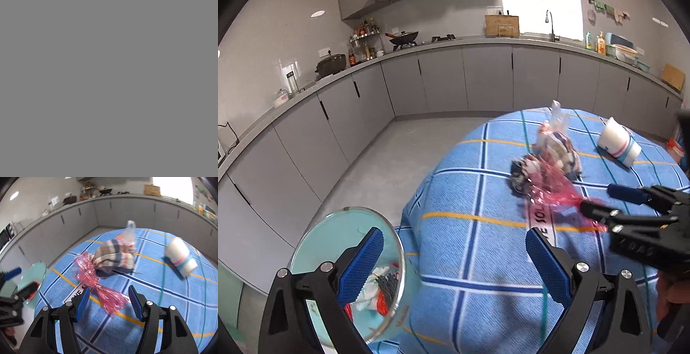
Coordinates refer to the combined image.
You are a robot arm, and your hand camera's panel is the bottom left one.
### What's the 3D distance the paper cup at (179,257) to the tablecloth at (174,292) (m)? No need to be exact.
0.08 m

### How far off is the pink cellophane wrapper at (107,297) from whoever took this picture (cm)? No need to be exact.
13 cm

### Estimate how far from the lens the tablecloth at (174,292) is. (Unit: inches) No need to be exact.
5 in

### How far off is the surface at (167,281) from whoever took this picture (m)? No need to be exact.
0.15 m

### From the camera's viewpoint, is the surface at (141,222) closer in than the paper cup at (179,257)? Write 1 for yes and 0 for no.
0

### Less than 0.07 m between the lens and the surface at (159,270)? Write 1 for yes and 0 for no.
0

